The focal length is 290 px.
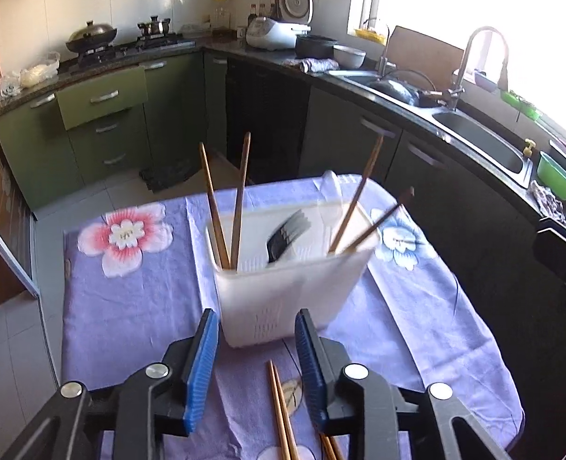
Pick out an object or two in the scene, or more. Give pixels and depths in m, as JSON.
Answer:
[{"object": "tablecloth", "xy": [128, 316], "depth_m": 0.314}, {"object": "white caddy", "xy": [281, 288], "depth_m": 0.230}]

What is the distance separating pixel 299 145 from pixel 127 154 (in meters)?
1.066

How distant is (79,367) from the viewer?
251 millimetres

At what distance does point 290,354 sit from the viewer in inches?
12.30

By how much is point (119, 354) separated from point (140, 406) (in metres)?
0.286

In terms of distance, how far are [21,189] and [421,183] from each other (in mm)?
1936

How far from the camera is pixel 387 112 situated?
775mm

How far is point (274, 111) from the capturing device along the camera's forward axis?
3.931ft

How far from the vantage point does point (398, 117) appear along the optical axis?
0.751 metres

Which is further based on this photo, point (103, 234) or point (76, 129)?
point (76, 129)

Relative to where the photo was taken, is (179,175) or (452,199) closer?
(452,199)

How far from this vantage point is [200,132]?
176.8 cm

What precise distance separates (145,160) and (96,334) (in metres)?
1.596

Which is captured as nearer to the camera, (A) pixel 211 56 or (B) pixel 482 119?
(B) pixel 482 119

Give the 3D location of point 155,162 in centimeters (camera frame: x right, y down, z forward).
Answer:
(-81.9, -45.2, 170.0)

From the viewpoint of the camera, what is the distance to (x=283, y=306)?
0.842 ft

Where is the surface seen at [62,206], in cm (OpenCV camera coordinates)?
(-136.8, -17.1, 140.2)

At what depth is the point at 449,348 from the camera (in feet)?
1.088
